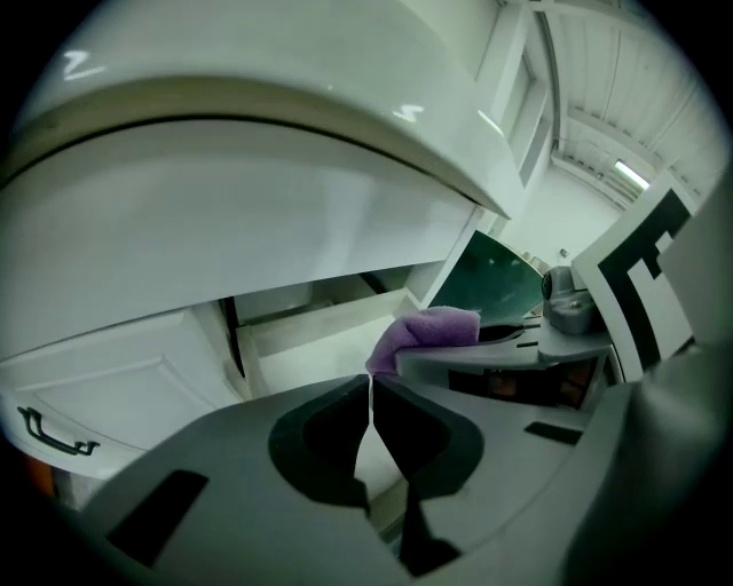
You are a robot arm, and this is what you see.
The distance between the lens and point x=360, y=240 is twelve centimetres.
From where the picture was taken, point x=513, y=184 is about fourteen centimetres away.
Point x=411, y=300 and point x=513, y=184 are twenty-one centimetres apart.
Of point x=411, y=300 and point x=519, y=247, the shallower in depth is point x=411, y=300.
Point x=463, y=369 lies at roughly eight centimetres from the camera.
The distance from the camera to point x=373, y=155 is eight centimetres.
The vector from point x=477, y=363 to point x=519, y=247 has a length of four hundred two centimetres.
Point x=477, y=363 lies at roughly seven centimetres from the camera.
